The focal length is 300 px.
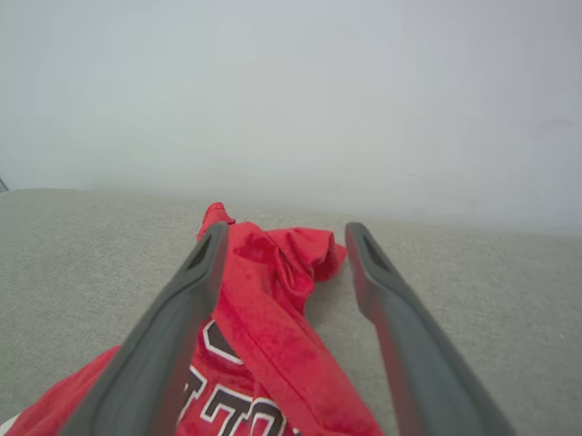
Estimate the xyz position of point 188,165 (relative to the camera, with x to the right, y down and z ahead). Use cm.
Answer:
(-19.7, -10.3, 56.7)

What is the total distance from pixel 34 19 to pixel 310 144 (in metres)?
0.527

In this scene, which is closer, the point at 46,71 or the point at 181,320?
the point at 181,320

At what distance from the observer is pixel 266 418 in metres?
0.161

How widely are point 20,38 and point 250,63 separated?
18.19 inches

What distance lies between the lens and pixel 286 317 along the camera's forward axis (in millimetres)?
177

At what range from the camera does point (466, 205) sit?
0.458 m

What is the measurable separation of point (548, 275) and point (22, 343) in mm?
444

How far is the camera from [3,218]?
1.308 feet

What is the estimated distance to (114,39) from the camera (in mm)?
463

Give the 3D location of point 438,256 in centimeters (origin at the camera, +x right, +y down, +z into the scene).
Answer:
(13.9, 3.6, 28.4)

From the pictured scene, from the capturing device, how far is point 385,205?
0.498 metres

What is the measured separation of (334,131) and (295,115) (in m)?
0.064

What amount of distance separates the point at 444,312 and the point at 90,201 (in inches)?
18.47

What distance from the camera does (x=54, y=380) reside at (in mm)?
198

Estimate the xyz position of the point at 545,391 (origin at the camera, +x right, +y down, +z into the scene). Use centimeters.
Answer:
(15.6, 10.7, 17.8)

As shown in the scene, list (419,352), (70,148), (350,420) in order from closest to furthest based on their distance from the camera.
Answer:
(419,352)
(350,420)
(70,148)

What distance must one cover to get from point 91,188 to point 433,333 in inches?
31.87

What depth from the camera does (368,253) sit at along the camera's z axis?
93mm

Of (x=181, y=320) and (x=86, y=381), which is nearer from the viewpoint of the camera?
(x=181, y=320)

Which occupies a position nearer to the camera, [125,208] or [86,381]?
[86,381]

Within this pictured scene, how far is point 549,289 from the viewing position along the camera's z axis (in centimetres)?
24.4

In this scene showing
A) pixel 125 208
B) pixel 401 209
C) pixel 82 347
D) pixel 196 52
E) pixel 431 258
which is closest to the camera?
pixel 82 347
